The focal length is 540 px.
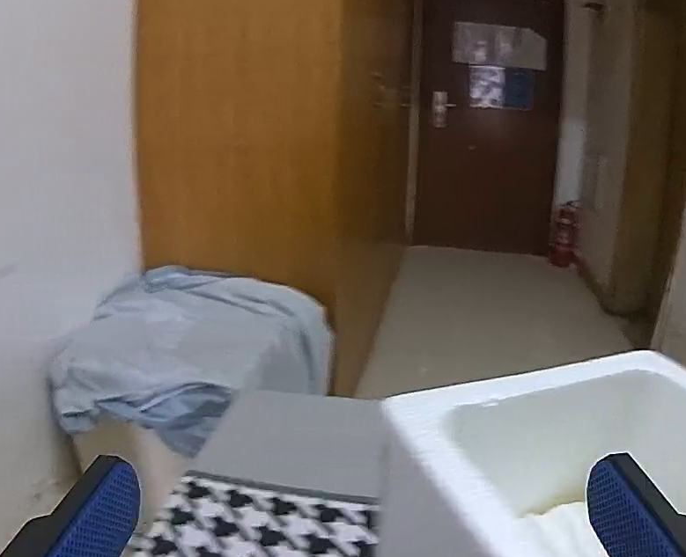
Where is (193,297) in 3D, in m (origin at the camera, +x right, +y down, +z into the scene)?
(-0.397, 0.050, 1.402)

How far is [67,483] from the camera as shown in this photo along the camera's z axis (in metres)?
1.182

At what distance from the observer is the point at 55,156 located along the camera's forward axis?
1.101 metres

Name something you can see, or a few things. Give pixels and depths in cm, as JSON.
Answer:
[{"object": "white folded cloth", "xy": [570, 542], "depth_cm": 24.5}, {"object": "wooden wardrobe", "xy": [261, 40], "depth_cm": 128.9}]

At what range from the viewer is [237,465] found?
440 mm

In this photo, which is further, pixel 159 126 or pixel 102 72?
pixel 159 126

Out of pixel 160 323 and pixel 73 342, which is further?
pixel 160 323

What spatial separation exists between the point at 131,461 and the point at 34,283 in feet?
1.485

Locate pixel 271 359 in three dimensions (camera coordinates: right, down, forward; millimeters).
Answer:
(-160, 180, 1197)

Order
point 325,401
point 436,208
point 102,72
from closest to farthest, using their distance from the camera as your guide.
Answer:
1. point 325,401
2. point 102,72
3. point 436,208

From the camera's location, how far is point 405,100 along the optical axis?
3.253 m

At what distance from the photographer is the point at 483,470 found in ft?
0.830

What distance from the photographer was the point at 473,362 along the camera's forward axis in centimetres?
222.8

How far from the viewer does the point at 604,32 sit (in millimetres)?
2861

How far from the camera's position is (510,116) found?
11.691ft

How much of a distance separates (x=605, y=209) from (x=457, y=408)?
10.167ft

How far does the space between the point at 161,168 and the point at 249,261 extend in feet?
1.208

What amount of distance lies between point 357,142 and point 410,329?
1.164 metres
